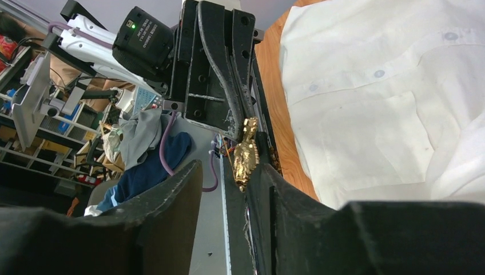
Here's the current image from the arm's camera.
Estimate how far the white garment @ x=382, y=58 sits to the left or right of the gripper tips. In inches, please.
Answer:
7.8 in right.
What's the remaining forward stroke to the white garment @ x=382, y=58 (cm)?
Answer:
21.0 cm.
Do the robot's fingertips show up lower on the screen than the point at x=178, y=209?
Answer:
No.
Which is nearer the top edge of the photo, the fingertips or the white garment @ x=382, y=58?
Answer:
The white garment @ x=382, y=58.
